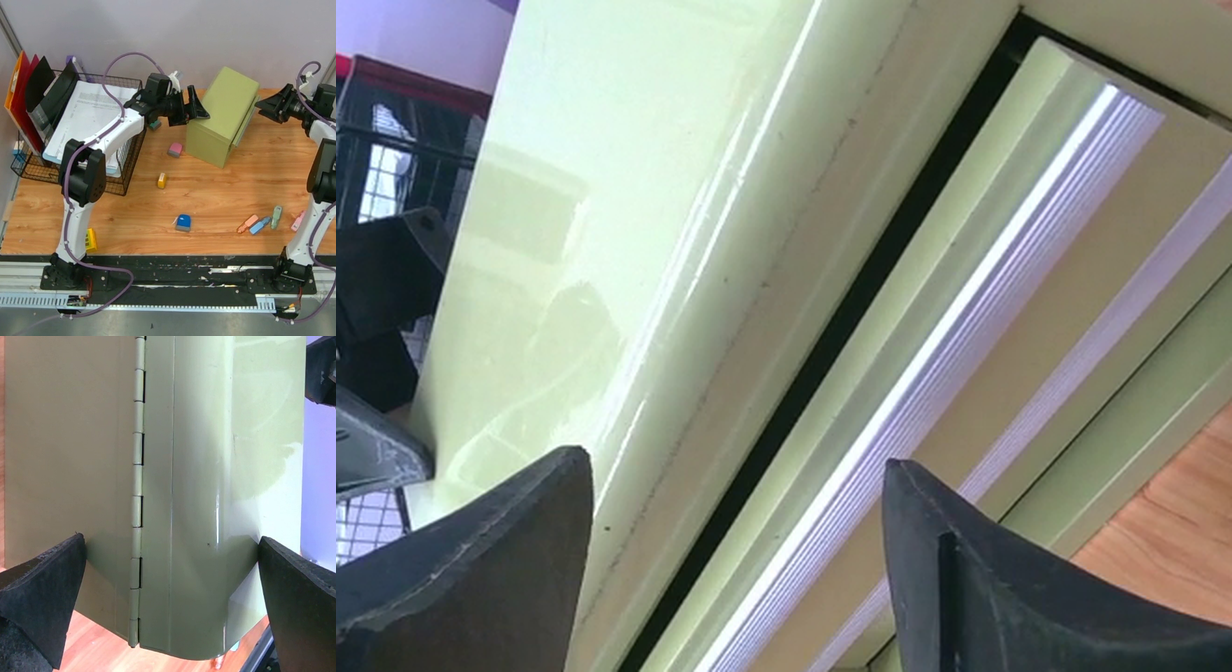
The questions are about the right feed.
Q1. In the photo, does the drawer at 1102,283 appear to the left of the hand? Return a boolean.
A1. False

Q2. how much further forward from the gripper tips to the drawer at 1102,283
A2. Roughly 0.046 m.

